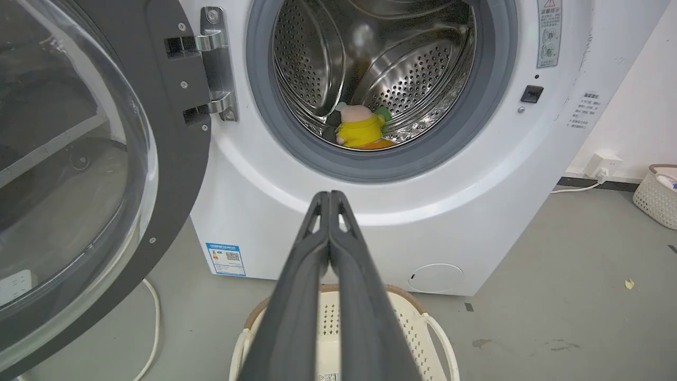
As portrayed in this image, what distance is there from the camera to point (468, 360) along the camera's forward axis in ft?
1.755

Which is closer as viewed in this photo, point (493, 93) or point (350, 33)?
point (493, 93)

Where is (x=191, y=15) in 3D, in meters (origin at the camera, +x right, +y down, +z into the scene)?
(-0.180, -0.224, 0.307)

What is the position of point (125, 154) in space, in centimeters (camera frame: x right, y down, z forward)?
(-22.7, -4.8, 27.0)

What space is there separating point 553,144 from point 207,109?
48.2 cm

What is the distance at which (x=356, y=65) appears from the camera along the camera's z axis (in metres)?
0.711

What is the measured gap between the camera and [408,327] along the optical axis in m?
0.460

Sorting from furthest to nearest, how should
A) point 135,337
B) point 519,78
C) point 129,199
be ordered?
point 135,337
point 519,78
point 129,199

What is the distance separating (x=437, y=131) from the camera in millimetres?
428

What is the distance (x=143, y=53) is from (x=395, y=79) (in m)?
0.632

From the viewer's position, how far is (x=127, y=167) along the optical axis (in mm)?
276

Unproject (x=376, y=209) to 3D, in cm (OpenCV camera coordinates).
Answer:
(6.8, 1.7, 47.6)

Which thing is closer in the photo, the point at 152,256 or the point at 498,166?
the point at 152,256

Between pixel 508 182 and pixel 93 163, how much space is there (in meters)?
0.544

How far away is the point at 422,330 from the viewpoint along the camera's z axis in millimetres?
440

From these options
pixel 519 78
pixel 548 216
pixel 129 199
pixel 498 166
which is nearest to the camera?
pixel 129 199

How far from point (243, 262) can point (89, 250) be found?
31.1cm

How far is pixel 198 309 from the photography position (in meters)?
0.573

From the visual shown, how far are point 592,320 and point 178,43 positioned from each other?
39.38 inches

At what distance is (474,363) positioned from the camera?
1.738ft

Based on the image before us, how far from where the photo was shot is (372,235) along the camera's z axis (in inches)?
19.43

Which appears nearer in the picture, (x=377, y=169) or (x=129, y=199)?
(x=129, y=199)

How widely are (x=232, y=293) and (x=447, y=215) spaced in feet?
1.652
